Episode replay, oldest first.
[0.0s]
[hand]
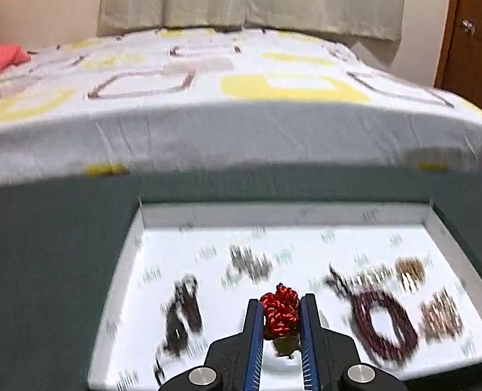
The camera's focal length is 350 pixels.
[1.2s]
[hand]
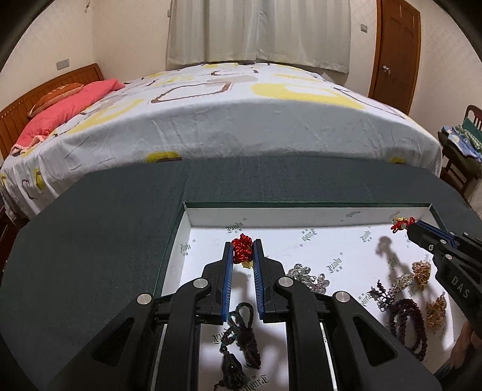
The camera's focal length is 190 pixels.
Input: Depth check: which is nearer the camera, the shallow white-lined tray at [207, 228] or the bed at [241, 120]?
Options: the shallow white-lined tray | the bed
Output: the shallow white-lined tray
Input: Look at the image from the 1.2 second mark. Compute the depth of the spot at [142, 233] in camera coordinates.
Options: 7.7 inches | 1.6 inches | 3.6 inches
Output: 7.7 inches
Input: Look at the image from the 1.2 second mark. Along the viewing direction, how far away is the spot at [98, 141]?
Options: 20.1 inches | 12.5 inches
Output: 12.5 inches
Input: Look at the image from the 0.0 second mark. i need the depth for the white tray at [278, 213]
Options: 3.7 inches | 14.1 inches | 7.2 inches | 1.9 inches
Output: 14.1 inches
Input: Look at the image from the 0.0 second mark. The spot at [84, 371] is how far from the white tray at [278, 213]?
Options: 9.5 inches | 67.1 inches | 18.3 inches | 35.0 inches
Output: 9.5 inches
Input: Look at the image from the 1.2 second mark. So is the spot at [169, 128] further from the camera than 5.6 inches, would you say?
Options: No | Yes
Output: Yes
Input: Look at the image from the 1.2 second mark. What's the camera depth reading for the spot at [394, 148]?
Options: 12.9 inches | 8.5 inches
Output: 12.9 inches
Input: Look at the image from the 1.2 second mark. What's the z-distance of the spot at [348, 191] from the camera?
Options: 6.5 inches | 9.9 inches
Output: 9.9 inches
